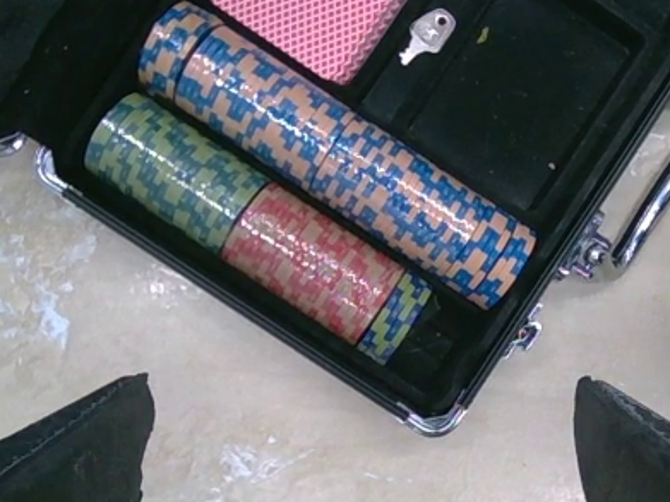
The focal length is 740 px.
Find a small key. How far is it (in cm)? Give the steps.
Position in the image: (434, 28)
Opposite edges: (406, 64), (444, 11)
Apparent size = sqrt((444 - 406)**2 + (64 - 11)**2) = 65 px
Physical size ~ 3.0 cm
Distance from the camera = focal length * physical size / apparent size = 740 * 3.0 / 65 = 34.2 cm
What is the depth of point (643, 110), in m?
0.305
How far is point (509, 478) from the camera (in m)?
0.346
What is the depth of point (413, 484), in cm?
34.4
